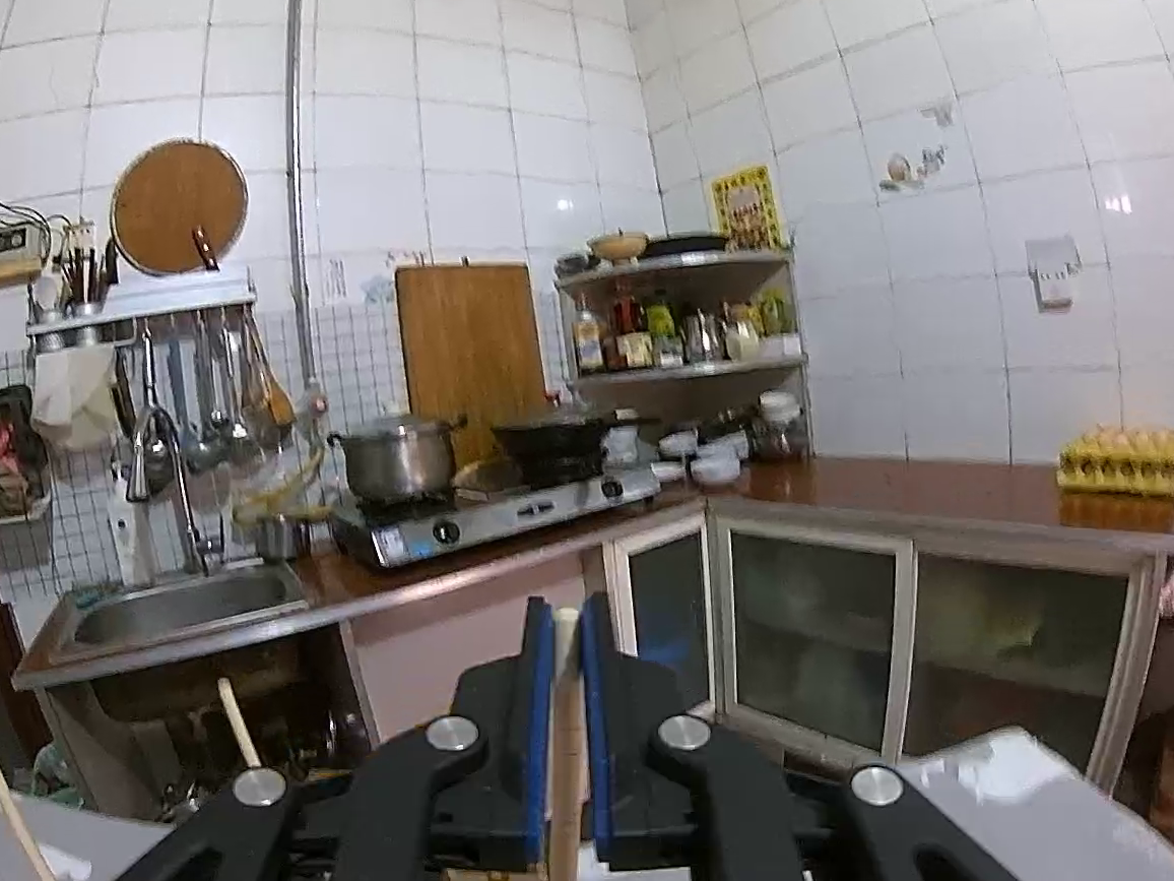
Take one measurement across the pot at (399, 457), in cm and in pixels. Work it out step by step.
Physical span ≈ 17.9 cm
Edges: (397, 416), (397, 501)
Span in the image = 501 - 416 = 85 px
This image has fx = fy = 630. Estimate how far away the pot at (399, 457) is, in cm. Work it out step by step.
Distance from the camera = focal length × physical span / span in the image = 630 × 17.9 / 85 = 132.7 cm
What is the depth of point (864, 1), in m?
1.356
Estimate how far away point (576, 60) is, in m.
1.995
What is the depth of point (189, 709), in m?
0.915
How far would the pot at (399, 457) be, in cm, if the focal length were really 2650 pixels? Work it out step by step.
Distance from the camera = focal length × physical span / span in the image = 2650 × 17.9 / 85 = 558.1 cm
